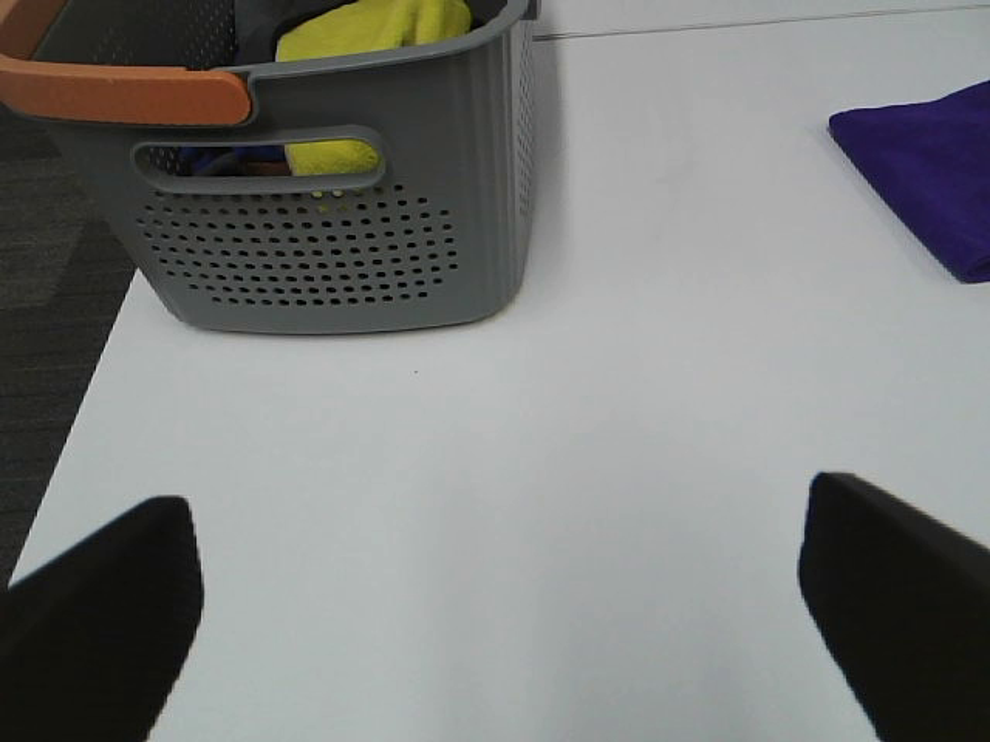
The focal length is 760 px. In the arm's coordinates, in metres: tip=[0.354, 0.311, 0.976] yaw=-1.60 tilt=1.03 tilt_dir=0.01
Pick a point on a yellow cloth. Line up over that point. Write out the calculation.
Yellow cloth: at (372, 37)
Spot straight below the gripper: below the image
Offset right in the image ~ -0.074 m
Offset up in the image ~ 0.360 m
Image right, in the arm's axes = (cos(yaw), sin(yaw)) = (cos(-1.60), sin(-1.60)) = (-0.029, -1.000)
Image up, in the arm's axes = (-sin(yaw), cos(yaw)) = (1.000, -0.029)
Move = offset right * image right + offset up * image up = -0.074 * (-0.029, -1.000) + 0.360 * (1.000, -0.029) = (0.362, 0.064) m
New position = tip + move = (0.354, 0.311) + (0.362, 0.064) = (0.716, 0.375) m
Distance to move = sqrt(0.362**2 + 0.064**2) = 0.368 m
Lined up already (within 0.02 m)? 0.368 >= 0.02, so no
